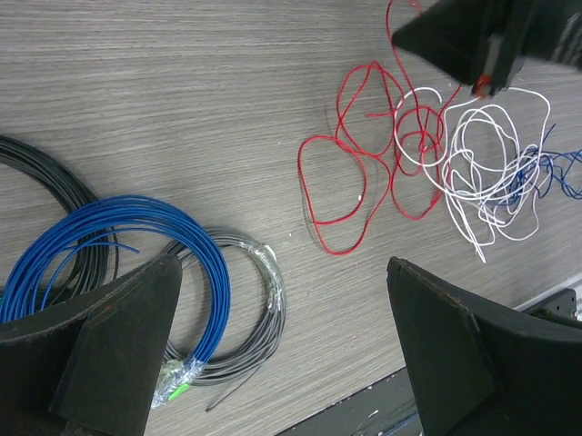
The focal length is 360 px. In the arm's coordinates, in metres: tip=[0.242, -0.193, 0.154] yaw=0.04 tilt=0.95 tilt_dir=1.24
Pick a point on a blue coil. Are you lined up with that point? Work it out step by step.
Blue coil: at (124, 213)
Going straight down, the gripper lands at: (210, 242)
Gap right in the picture ≈ -0.055 m
Gap up in the picture ≈ 0.021 m
Picture right, in the arm's axes = (cos(yaw), sin(yaw)) = (cos(0.04), sin(0.04)) = (0.999, 0.040)
Picture up, in the arm's axes = (-sin(yaw), cos(yaw)) = (-0.040, 0.999)
Move = gap right × picture right + gap up × picture up = -0.055 × (0.999, 0.040) + 0.021 × (-0.040, 0.999) = (-0.056, 0.019) m
New position = tip + move = (0.242, -0.193) + (-0.056, 0.019) = (0.186, -0.174) m
Length of the move = √((-0.056)² + 0.019²) = 0.059 m
Lined up (within 0.02 m)? 0.059 ≥ 0.02, so no
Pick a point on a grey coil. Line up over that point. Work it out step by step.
Grey coil: at (225, 368)
Going straight down, the gripper lands at: (210, 242)
Gap right in the picture ≈ 0.016 m
Gap up in the picture ≈ -0.102 m
Picture right, in the arm's axes = (cos(yaw), sin(yaw)) = (cos(0.04), sin(0.04)) = (0.999, 0.040)
Picture up, in the arm's axes = (-sin(yaw), cos(yaw)) = (-0.040, 0.999)
Move = gap right × picture right + gap up × picture up = 0.016 × (0.999, 0.040) + (-0.102) × (-0.040, 0.999) = (0.020, -0.101) m
New position = tip + move = (0.242, -0.193) + (0.020, -0.101) = (0.262, -0.294) m
Length of the move = √(0.020² + (-0.101)²) = 0.103 m
Already lined up (within 0.02 m)? 0.103 ≥ 0.02, so no
